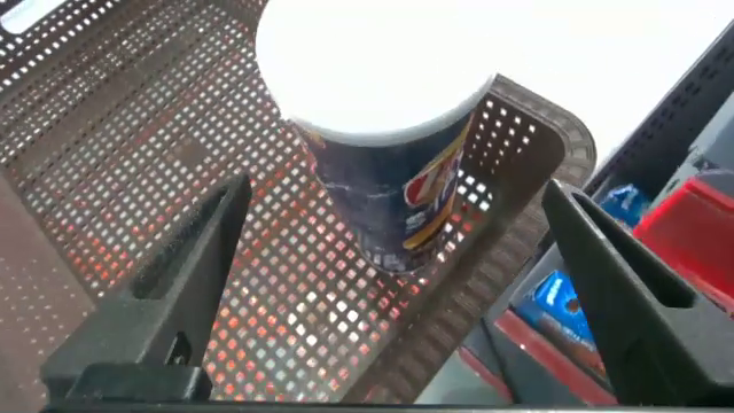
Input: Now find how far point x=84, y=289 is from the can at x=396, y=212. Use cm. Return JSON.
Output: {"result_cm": 29.8}
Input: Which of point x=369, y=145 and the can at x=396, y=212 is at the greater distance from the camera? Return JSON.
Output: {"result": "can at x=396, y=212"}
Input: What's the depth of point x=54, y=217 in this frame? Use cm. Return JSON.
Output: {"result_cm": 33.6}
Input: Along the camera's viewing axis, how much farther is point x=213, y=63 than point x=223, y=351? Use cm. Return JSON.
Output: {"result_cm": 9.8}
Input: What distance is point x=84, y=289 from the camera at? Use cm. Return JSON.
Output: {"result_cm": 30.5}
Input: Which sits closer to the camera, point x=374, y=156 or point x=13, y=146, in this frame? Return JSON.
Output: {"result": "point x=374, y=156"}
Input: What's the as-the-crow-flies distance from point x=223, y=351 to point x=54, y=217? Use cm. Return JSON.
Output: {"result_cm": 20.7}
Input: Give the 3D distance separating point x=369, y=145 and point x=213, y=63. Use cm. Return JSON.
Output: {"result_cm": 35.3}
